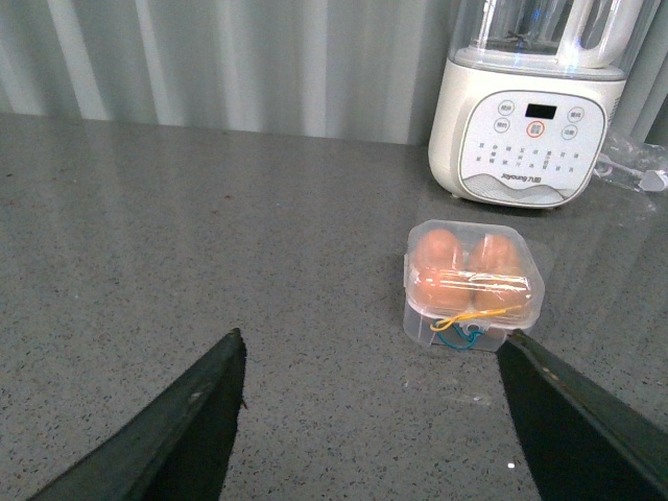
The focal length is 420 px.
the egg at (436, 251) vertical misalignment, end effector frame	down: 9.7 centimetres
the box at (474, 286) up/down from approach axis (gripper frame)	down: 10.1 centimetres
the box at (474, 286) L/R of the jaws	right
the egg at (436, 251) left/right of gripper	right
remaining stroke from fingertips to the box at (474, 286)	17.5 centimetres
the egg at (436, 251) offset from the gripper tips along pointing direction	22.0 centimetres
